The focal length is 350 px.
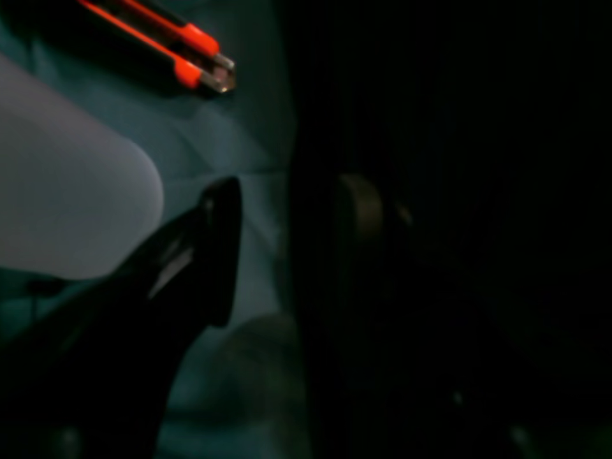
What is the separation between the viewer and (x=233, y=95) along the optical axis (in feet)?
0.66

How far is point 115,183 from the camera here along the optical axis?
14.4 cm

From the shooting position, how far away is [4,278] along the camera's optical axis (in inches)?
7.10

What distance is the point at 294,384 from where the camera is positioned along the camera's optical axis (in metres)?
0.18

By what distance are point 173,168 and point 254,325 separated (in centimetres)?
9.8

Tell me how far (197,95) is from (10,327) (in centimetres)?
16.1

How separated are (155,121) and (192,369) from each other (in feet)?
0.46

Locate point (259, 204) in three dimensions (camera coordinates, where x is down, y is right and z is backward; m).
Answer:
(-0.014, -0.026, -0.194)

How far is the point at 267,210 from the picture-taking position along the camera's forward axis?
0.634 ft

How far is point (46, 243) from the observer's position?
0.417ft

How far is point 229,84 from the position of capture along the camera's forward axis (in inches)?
7.84

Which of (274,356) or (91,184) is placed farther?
(274,356)

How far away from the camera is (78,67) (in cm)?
19.8

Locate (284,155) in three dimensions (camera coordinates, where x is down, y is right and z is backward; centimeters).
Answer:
(-4.2, -1.2, -19.8)

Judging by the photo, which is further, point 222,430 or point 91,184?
point 222,430

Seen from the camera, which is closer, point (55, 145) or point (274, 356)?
point (55, 145)

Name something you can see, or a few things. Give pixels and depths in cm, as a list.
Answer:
- table (242,140): 19.8 cm
- dark t-shirt (491,192): 20.0 cm
- orange box cutter (166,38): 19.0 cm
- translucent white cup (13,178): 10.4 cm

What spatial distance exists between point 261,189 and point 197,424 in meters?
0.13
